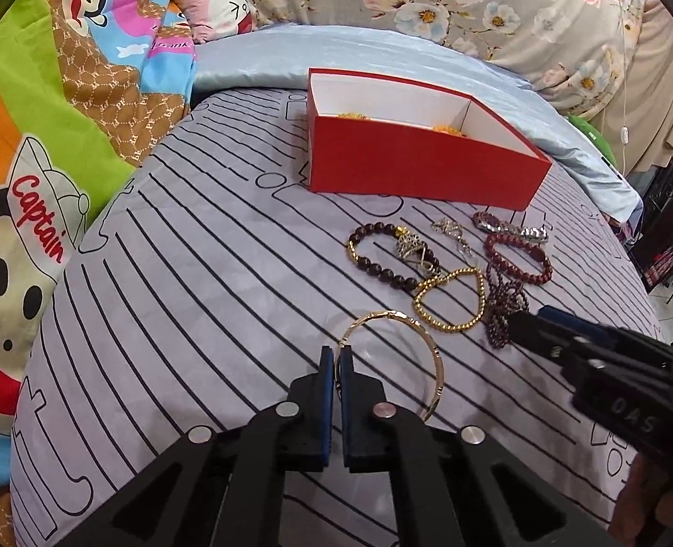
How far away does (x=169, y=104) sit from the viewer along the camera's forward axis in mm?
317

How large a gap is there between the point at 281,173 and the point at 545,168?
25.0 centimetres

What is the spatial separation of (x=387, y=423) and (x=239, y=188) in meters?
0.202

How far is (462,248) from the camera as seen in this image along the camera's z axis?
206 mm

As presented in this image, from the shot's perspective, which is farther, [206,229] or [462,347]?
[206,229]

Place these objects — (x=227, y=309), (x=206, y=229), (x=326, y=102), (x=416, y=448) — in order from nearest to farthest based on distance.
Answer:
(x=416, y=448) < (x=227, y=309) < (x=206, y=229) < (x=326, y=102)

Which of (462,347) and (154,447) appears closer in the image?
(154,447)

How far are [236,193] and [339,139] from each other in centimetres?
8.9

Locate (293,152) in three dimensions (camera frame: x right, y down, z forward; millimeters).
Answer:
(-42, -119, 258)

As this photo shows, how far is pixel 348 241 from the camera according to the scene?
7.43 inches

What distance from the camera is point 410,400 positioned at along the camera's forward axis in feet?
0.438

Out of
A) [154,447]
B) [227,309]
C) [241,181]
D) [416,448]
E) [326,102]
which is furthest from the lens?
[326,102]

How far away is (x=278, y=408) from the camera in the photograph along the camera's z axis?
0.254ft

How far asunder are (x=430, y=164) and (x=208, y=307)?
18.9 centimetres

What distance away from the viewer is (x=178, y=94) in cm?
32.2

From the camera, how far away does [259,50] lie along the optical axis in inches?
17.94

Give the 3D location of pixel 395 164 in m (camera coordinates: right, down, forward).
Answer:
(0.045, -0.084, 0.203)

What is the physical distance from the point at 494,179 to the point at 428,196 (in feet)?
0.216

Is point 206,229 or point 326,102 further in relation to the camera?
point 326,102

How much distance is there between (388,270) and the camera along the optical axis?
174mm

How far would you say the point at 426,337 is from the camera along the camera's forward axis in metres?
0.153

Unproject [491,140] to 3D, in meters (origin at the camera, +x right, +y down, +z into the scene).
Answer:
(0.195, -0.168, 0.292)

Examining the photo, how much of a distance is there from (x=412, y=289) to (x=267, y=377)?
10.1 centimetres
